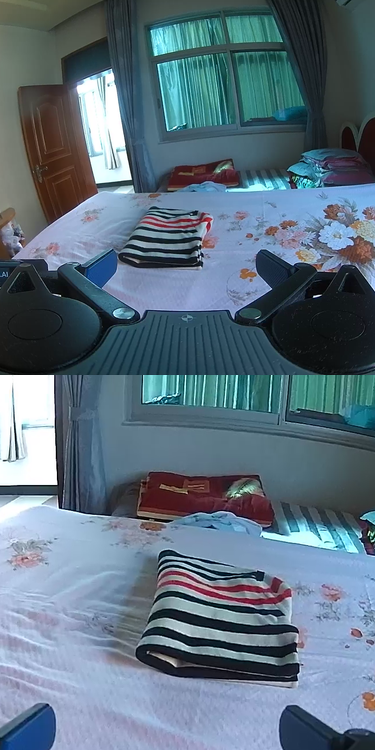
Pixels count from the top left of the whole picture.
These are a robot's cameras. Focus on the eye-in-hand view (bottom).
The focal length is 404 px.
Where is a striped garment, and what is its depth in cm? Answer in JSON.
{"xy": [221, 618], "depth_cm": 57.9}
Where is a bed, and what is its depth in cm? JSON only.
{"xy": [123, 734], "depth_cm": 44.7}
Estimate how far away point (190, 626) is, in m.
0.560
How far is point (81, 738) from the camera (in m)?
0.439
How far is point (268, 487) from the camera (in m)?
2.192
